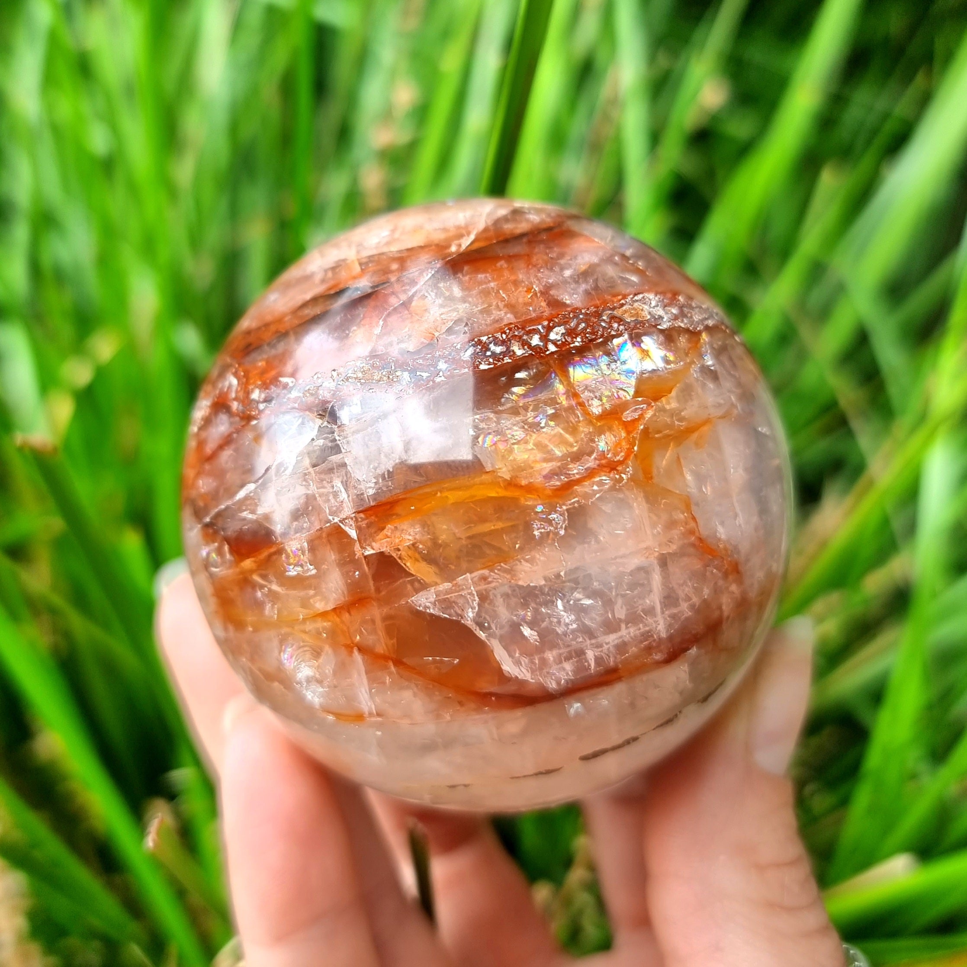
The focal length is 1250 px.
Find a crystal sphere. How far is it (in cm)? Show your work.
Position in the image: (488, 504)
Edge pixels: (305, 257), (667, 750)
Size in pixels = √((667 - 305)² + (750 - 257)²) = 612 px
Actual size ≈ 6.2 cm
Depth = focal length × actual size / size in pixels = 1250 × 6.2 / 612 = 12.7 cm
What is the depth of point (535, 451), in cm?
12.3
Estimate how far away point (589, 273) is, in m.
0.13
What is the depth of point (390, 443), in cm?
12.3
